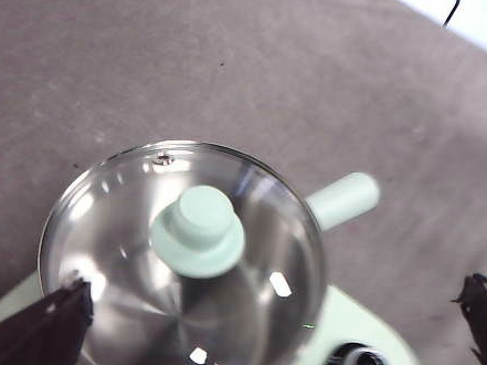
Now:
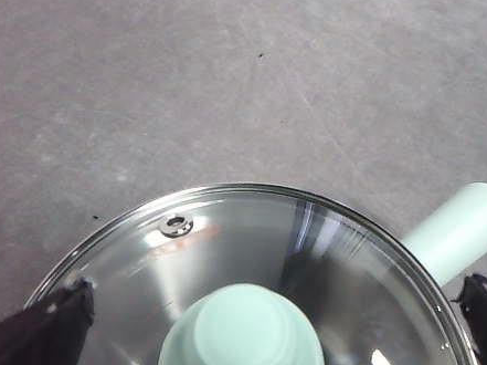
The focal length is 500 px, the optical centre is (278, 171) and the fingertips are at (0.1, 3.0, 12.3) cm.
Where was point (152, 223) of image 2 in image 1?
[148, 156]
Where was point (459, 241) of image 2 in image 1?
[339, 205]
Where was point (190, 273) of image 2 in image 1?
[167, 190]
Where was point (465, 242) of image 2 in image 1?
[343, 206]
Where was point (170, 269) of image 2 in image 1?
[156, 187]
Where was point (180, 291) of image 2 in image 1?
[161, 203]
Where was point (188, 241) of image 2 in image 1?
[169, 173]
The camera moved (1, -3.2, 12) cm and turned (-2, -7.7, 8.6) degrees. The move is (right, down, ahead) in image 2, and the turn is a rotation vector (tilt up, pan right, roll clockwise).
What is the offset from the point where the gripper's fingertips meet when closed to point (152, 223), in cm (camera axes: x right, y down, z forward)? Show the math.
Same point in image 1: (148, 156)
Lens distortion: small
Without the rotation = (148, 156) rotated by (2, 7.7, -8.6) degrees = (215, 153)
Disparity in y = 153 - 223 = -70 px
Pixels from centre = 153 - 171 = -18 px
Depth = (focal length · move down - pixels from centre · move ahead) / disparity = (500 · (-3.2) - (-18) · 12) / (-70) = (-1600 - (-216)) / (-70) = -1384 / (-70) = 19.8 cm
Right of the camera = (x - centre x) · depth / focal length = (152 - 278) · 19.8 / 500 = -5.0 cm
Down from the camera = (y - centre y) · depth / focal length = (223 - 171) · 19.8 / 500 = 2.1 cm
Offset = (right, down, depth) - fingertips = (-5.0, 2.1, 19.8) - (0.1, 3.0, 12.3) = (-5.1, -0.9, 7.5) cm
Between the fingers? no
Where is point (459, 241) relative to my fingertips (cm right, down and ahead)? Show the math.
Same point in image 1: (339, 205)
Lens distortion: small
Without the rotation = (339, 205) rotated by (2, 7.7, -8.6) degrees = (412, 173)
Disparity in y = 173 - 241 = -68 px
Pixels from centre = 173 - 171 = 2 px
Depth = (focal length · move down - pixels from centre · move ahead) / disparity = (500 · (-3.2) - 2 · 12) / (-68) = (-1600 - 24) / (-68) = -1624 / (-68) = 23.9 cm
Right of the camera = (x - centre x) · depth / focal length = (459 - 278) · 23.9 / 500 = 8.7 cm
Down from the camera = (y - centre y) · depth / focal length = (241 - 171) · 23.9 / 500 = 3.3 cm
Offset = (right, down, depth) - fingertips = (8.7, 3.3, 23.9) - (0.1, 3.0, 12.3) = (8.6, 0.3, 11.6) cm
Between the fingers? no
